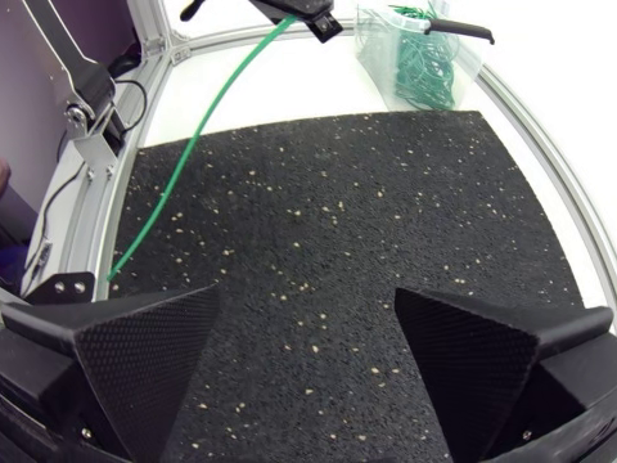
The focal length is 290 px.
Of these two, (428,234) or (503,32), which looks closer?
(428,234)

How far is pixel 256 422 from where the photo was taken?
223 mm

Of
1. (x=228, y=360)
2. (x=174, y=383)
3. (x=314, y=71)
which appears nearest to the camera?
(x=174, y=383)

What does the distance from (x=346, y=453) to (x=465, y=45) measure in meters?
0.524

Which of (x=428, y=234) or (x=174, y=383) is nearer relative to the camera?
(x=174, y=383)

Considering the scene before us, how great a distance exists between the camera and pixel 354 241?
1.026 feet

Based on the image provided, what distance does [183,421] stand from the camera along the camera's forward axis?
8.67 inches

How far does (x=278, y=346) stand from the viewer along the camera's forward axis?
0.852ft

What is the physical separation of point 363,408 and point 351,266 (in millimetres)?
143

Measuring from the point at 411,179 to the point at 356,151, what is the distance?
84mm

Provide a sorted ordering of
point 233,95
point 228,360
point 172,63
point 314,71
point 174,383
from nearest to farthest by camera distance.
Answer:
point 174,383 < point 228,360 < point 233,95 < point 314,71 < point 172,63

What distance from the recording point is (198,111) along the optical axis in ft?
1.507

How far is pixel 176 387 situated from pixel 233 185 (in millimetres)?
304

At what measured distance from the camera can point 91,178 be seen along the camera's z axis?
344 millimetres

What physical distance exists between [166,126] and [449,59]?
478 mm

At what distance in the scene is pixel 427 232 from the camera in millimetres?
315

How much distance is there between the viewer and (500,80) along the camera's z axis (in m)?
0.458

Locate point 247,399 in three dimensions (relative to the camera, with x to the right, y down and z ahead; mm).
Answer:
(-56, 156, 234)

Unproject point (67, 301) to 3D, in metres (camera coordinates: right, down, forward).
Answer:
(-0.275, 0.085, 0.243)

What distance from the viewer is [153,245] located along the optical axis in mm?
316

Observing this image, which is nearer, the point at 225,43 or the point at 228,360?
the point at 228,360

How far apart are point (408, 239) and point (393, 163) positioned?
113 millimetres

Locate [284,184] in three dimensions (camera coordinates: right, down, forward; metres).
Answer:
(-0.029, -0.057, 0.354)
